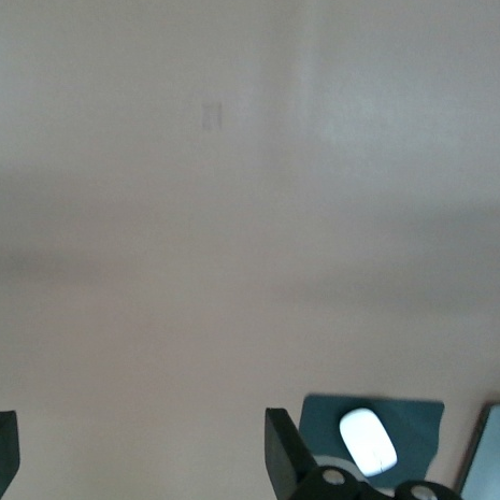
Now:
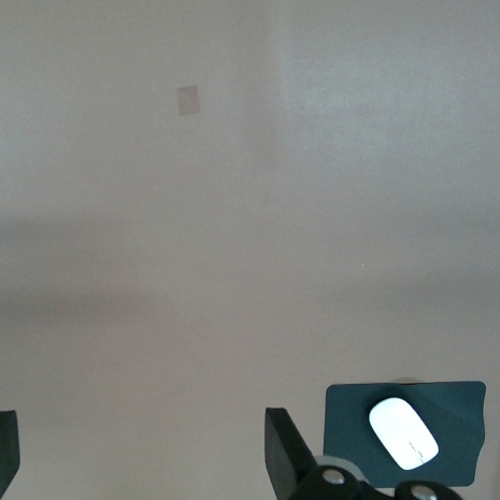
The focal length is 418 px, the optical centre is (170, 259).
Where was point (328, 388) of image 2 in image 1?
[306, 395]
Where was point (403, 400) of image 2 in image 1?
[372, 412]
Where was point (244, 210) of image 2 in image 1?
[251, 226]
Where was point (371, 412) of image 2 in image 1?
[342, 420]
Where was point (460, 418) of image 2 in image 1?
[419, 432]
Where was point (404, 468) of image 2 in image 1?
[365, 473]
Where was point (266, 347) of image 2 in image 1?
[254, 354]
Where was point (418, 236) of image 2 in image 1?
[405, 266]
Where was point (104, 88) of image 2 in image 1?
[132, 94]
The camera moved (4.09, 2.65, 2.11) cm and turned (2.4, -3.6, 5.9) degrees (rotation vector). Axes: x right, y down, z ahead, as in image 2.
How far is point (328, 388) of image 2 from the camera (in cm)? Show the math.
Match in image 1: (306, 395)
Lens distortion: small
With the camera's turn undone = (306, 395) rotated by (-2.4, 3.6, -5.9) degrees = (353, 401)
Disparity in x = 353 - 328 = 25 px
Pixels from centre = 353 - 170 = 183 px
Depth = (focal length · move right - pixels from centre · move ahead) / disparity = (418 · 4.09 - 183 · 2.11) / 25 = (1709.62 - 386.13) / 25 = 1323.49 / 25 = 52.9 cm
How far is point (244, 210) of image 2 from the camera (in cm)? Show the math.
Match in image 1: (251, 226)
Lens distortion: small
With the camera's turn undone = (251, 226) rotated by (-2.4, 3.6, -5.9) degrees = (275, 234)
Disparity in x = 275 - 244 = 31 px
Pixels from centre = 275 - 170 = 105 px
Depth = (focal length · move right - pixels from centre · move ahead) / disparity = (418 · 4.09 - 105 · 2.11) / 31 = (1709.62 - 221.55) / 31 = 1488.07 / 31 = 48.0 cm
